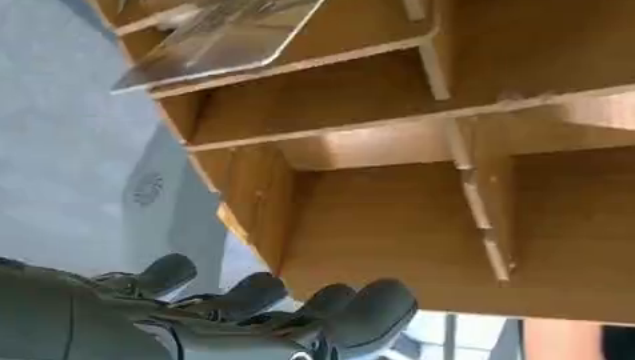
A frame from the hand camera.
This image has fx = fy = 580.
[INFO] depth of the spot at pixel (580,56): 157mm.
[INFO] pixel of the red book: Not in view.
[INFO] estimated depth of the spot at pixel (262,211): 256mm.
